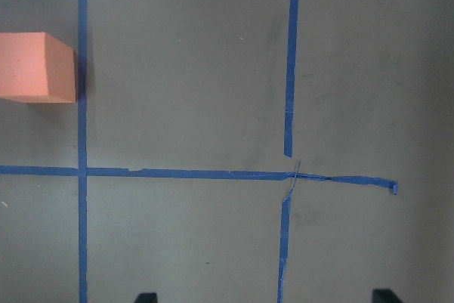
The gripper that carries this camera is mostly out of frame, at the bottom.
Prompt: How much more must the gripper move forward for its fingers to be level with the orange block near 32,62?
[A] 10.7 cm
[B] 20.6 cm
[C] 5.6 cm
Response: B

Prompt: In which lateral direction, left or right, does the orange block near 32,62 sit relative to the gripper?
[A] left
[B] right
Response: A

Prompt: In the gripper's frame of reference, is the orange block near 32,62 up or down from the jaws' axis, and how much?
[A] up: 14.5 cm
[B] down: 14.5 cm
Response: A

